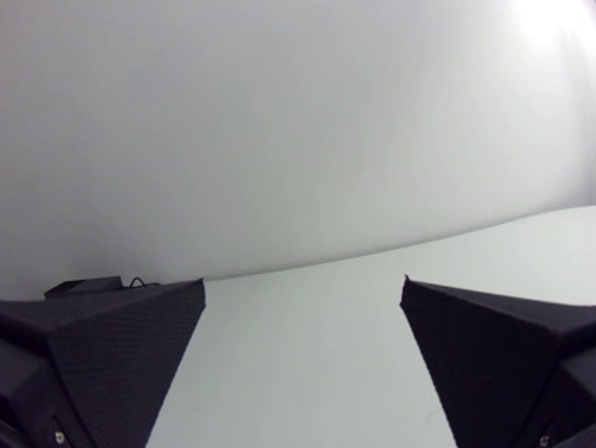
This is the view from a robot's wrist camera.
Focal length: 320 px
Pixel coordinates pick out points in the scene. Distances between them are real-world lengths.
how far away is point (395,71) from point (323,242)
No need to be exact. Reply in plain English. It comes to 48 cm.
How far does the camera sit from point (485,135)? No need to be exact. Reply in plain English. That's 74 cm.
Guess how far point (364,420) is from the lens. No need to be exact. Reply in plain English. The depth is 27 cm.
